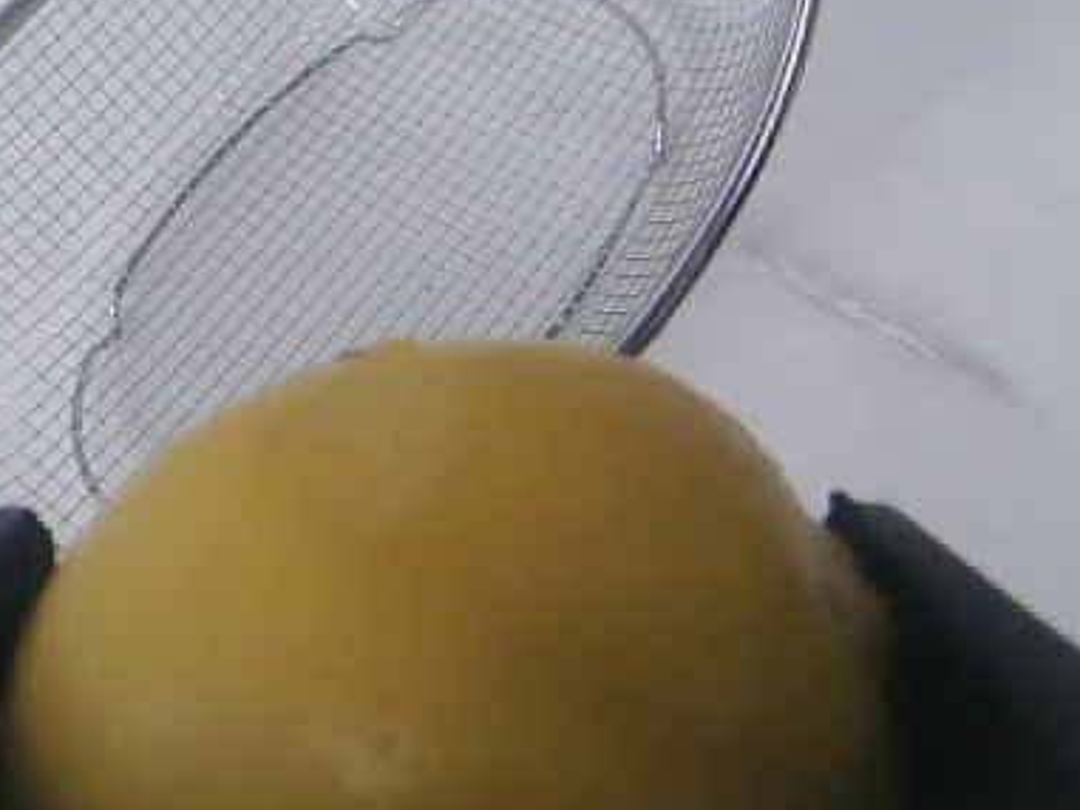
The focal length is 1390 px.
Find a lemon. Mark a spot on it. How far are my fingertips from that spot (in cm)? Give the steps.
Where the fingertips would meet: at (438, 603), depth ≈ 12.0 cm
Lemon: at (463, 661), depth ≈ 7.8 cm
Ahead = object depth − fingertip depth = 7.8 − 12.0 = -4.2 cm
Right of the fingertips ≈ 0.1 cm
Down from the fingertips ≈ -0.8 cm
Straight-line distance = √(ahead² + right² + down²) = √((-4.2)² + 0.1² + (-0.8)²) = 4.3 cm
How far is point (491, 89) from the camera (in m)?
0.42
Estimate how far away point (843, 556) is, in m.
0.10
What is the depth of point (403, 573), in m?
0.08
